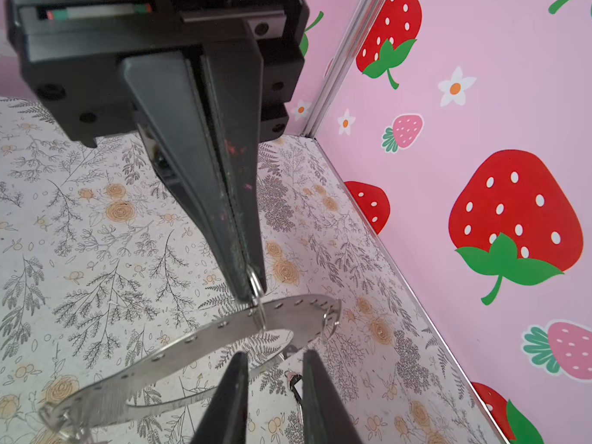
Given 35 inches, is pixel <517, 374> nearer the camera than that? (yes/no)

yes

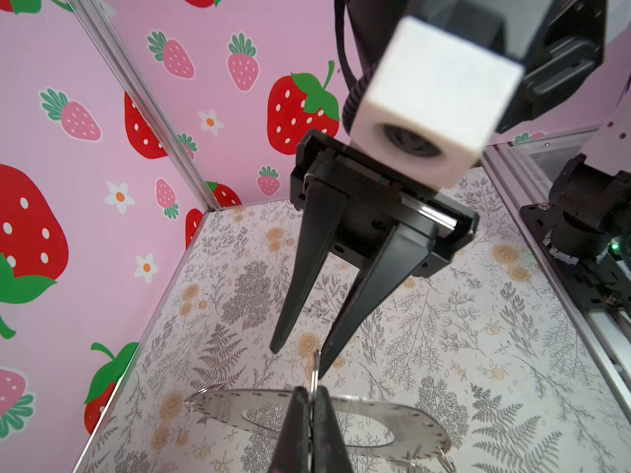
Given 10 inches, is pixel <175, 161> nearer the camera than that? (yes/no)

no

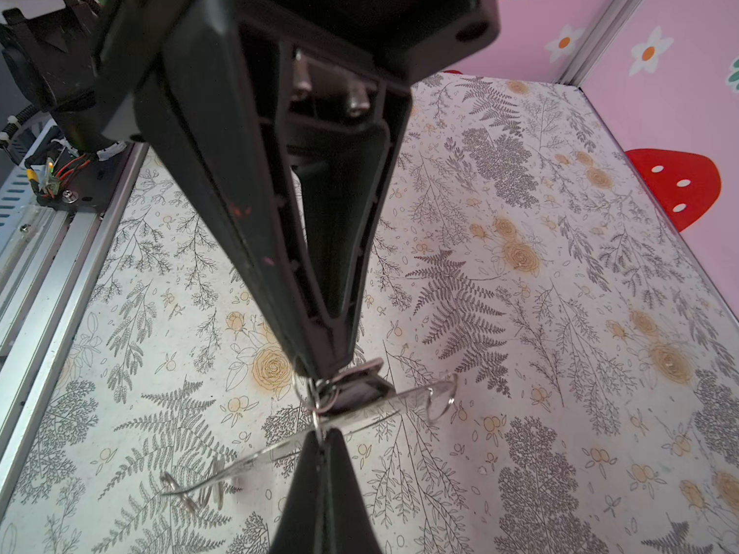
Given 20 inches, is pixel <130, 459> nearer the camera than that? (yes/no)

yes

